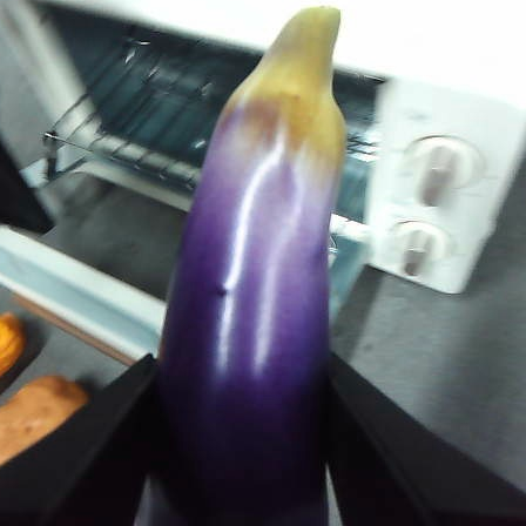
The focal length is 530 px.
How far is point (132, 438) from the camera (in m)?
0.096
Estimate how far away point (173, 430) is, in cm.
9.5
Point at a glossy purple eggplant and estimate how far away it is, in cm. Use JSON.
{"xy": [249, 281], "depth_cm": 9.3}
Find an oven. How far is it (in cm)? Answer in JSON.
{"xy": [460, 58], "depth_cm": 25.3}
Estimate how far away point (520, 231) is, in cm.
43.4
